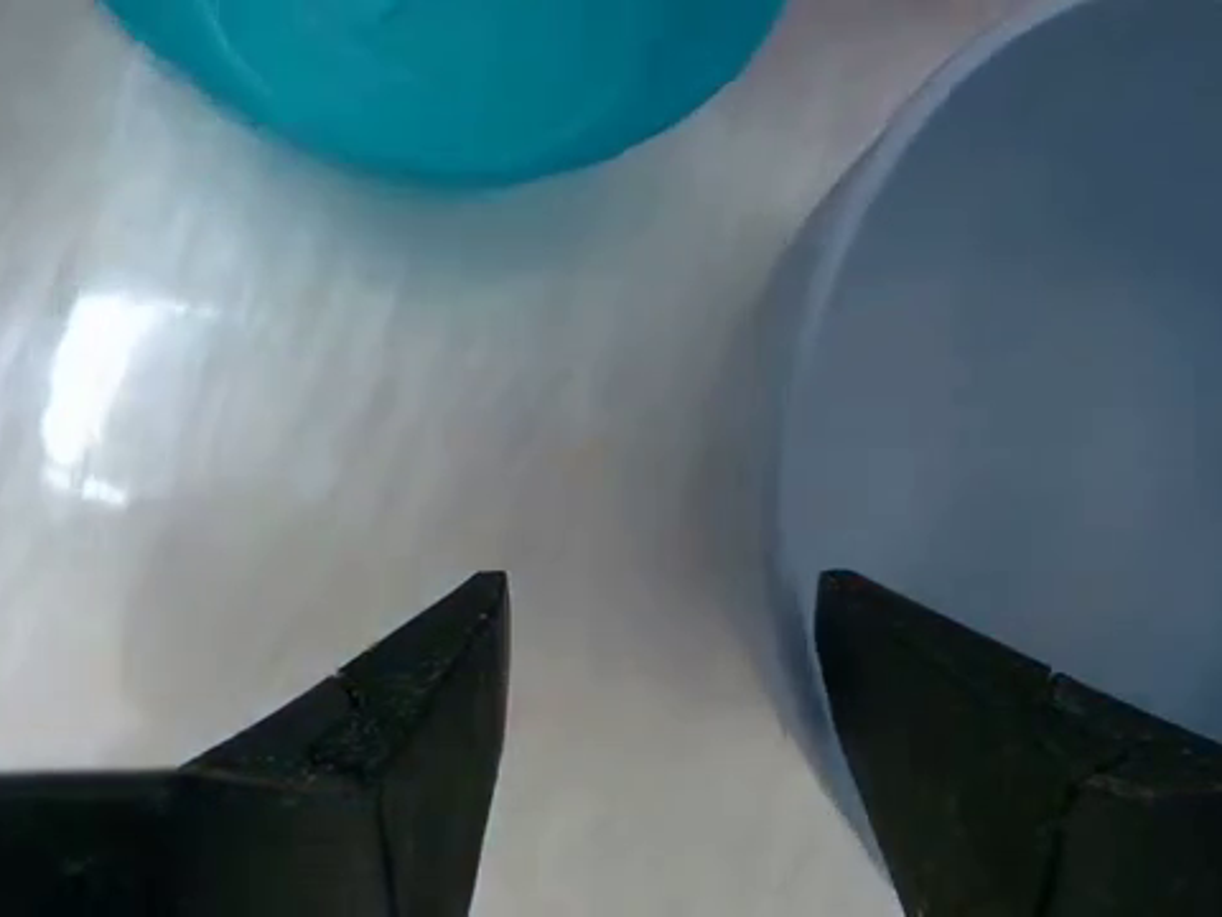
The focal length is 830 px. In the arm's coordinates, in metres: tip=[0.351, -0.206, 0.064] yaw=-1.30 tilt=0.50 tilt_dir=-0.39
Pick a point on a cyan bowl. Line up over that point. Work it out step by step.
Cyan bowl: pixel (444, 80)
Going straight down, the gripper lands at: (537, 568)
Offset right in the image ≈ -0.022 m
Offset up in the image ≈ 0.096 m
Image right, in the arm's axes = (cos(yaw), sin(yaw)) = (cos(-1.30), sin(-1.30)) = (0.267, -0.964)
Image up, in the arm's axes = (-sin(yaw), cos(yaw)) = (0.964, 0.267)
Move = offset right · image right + offset up · image up = -0.022 · (0.267, -0.964) + 0.096 · (0.964, 0.267) = (0.087, 0.047) m
New position = tip + move = (0.351, -0.206) + (0.087, 0.047) = (0.438, -0.159) m
Distance to move = √(0.087² + 0.047²) = 0.099 m
Already lined up (within 0.02 m)? 0.099 ≥ 0.02, so no
